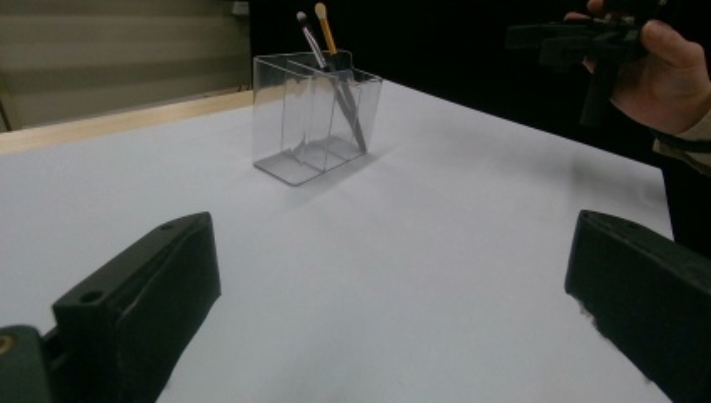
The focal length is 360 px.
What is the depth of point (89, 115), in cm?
135.0
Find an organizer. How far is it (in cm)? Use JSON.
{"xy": [314, 104], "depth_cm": 29.6}
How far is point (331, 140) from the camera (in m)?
0.340
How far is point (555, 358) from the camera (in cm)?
21.8
